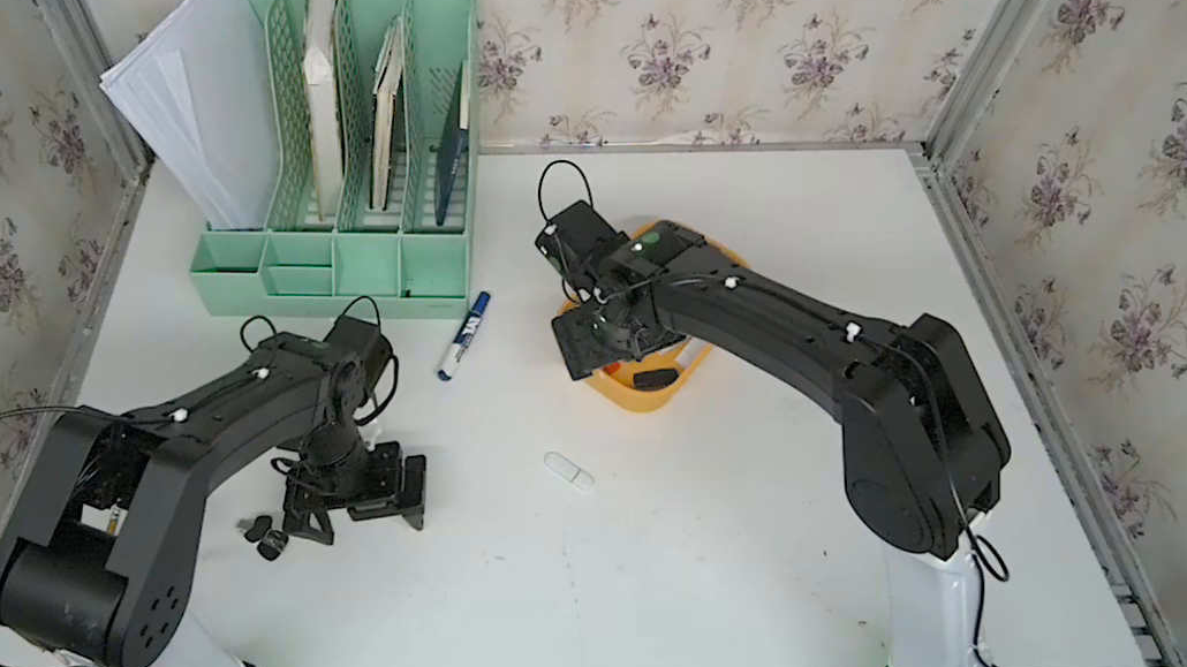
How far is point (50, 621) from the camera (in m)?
0.452
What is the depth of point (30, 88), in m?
1.012
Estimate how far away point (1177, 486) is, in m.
0.874
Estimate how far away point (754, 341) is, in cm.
59.5
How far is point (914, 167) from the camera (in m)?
1.233
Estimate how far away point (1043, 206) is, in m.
1.070
